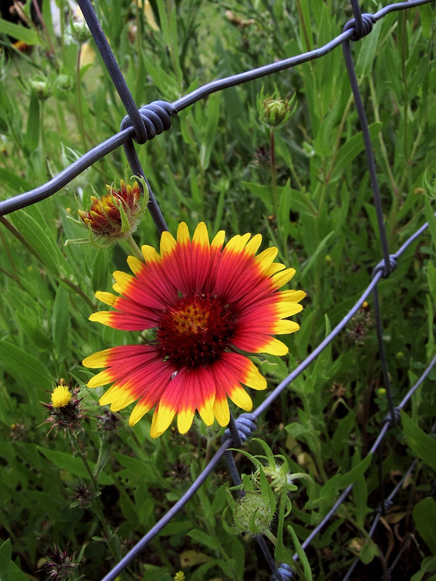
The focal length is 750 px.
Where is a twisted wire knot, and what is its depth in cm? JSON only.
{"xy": [152, 120], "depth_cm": 19.5}
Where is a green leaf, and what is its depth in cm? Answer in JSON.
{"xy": [73, 464], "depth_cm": 27.9}
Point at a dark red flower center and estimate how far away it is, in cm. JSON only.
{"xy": [195, 330], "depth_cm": 21.0}
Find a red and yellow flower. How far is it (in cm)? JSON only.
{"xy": [195, 327], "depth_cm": 21.2}
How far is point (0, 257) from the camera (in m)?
0.331
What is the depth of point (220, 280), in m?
0.213
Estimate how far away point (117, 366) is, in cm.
19.8
